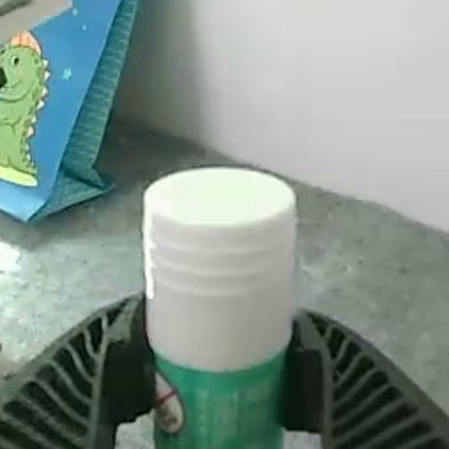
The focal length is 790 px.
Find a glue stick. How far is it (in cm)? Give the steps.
Location: (230, 264)
Endpoints: (156, 381), (280, 381)
Span in the image = 280 - 156 = 124 px
True span ≈ 1.9 cm
Distance from the camera = focal length × true span / span in the image = 790 × 1.9 / 124 = 12.1 cm
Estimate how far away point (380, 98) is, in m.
0.545
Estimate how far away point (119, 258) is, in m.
0.533
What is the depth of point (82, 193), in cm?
60.4
